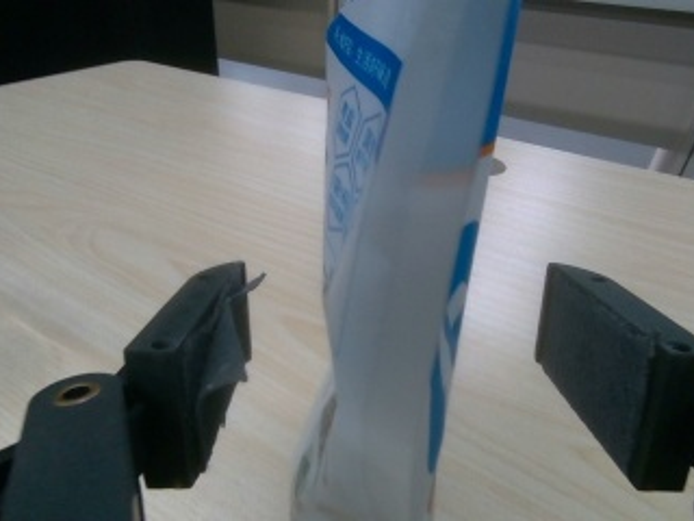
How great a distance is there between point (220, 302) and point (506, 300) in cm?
21.4

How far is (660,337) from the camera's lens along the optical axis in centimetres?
6.8

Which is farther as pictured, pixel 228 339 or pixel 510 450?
pixel 510 450

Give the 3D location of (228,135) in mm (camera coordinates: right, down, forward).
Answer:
(-114, -120, 455)

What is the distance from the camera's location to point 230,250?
0.297 m

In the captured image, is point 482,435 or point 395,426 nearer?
point 395,426

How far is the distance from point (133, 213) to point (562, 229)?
0.303 meters

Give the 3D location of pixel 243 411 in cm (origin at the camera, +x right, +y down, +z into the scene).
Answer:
(-4.4, 6.4, 20.0)

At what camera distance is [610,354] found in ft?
0.251

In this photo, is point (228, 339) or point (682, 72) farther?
point (682, 72)

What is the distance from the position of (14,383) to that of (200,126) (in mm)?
323

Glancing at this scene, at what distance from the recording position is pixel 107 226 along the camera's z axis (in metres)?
0.315

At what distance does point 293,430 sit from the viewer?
0.633 ft

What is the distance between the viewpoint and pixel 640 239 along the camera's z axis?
0.326 meters

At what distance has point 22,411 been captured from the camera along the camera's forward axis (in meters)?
0.196

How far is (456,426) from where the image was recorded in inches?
7.76

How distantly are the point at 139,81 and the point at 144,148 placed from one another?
224mm

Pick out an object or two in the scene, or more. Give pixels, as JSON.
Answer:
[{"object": "bag", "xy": [402, 270]}]
